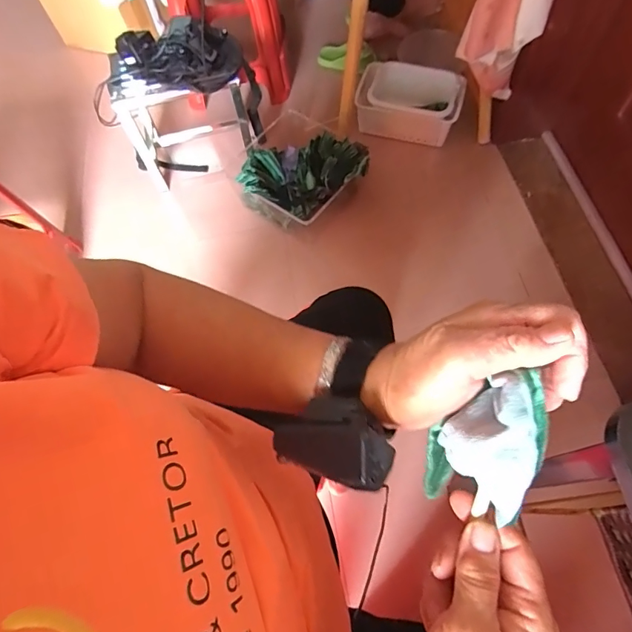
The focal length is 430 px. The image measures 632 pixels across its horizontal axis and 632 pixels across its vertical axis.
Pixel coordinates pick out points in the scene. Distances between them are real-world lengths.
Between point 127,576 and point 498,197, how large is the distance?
1.36m

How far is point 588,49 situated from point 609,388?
0.92 metres

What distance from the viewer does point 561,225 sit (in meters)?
1.23

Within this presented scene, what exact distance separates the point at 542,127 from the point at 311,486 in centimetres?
137.8

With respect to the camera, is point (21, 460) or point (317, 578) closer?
point (21, 460)

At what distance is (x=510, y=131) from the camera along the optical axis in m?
1.35

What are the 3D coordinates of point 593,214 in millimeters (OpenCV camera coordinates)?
(749, -273, 1169)

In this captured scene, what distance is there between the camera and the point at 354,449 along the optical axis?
224 millimetres

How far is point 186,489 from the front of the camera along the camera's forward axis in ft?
0.63

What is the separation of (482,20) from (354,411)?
111.8 cm

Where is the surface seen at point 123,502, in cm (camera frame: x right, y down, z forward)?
(-7.5, 7.3, 17.0)

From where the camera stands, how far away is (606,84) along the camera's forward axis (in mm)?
1134

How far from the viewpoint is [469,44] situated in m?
1.09

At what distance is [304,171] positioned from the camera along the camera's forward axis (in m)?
1.21

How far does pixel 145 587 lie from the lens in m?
0.16

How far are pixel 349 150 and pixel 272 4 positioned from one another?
57.7 centimetres

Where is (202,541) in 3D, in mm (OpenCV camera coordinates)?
(-49, 98, 189)

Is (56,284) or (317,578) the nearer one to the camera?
(56,284)

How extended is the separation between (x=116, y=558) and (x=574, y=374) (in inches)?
8.84

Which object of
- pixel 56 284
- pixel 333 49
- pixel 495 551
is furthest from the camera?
pixel 333 49

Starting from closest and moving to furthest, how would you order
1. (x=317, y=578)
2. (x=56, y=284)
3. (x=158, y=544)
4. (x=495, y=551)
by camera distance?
(x=158, y=544), (x=56, y=284), (x=495, y=551), (x=317, y=578)

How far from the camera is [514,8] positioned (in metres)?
0.97

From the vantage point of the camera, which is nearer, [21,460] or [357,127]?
[21,460]
